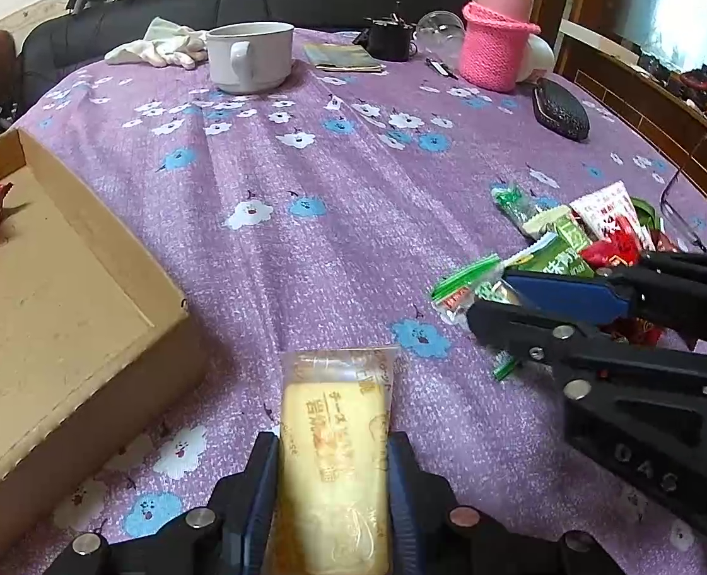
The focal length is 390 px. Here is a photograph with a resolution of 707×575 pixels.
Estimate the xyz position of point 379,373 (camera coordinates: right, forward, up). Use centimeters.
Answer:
(0.9, 13.1, -2.9)

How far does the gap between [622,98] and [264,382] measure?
135.3cm

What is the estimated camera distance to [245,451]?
11.9cm

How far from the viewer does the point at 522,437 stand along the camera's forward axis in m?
0.134

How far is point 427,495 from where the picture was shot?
8.3 centimetres

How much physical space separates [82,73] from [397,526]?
66.3 cm

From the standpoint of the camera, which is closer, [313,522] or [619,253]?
[313,522]

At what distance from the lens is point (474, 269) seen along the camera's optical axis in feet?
0.558

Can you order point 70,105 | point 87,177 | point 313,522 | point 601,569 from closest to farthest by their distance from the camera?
1. point 601,569
2. point 313,522
3. point 87,177
4. point 70,105

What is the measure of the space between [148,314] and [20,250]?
118mm

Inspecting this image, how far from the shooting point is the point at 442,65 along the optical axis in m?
0.469

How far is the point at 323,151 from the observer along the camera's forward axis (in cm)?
25.5

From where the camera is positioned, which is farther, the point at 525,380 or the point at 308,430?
the point at 525,380

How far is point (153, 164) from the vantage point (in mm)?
233

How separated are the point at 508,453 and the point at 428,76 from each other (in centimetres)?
44.8

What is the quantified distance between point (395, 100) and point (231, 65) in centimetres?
15.6

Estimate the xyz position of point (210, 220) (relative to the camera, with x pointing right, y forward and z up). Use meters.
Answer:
(-0.075, 0.196, 0.037)

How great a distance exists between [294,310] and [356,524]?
9.2 centimetres

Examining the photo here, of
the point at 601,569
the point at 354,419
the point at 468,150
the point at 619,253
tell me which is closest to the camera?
the point at 601,569

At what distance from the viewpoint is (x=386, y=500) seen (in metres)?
0.101

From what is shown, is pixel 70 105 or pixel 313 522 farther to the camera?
pixel 70 105

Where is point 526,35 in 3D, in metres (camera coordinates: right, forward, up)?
(0.216, 0.376, 0.322)

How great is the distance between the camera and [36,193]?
0.685 feet
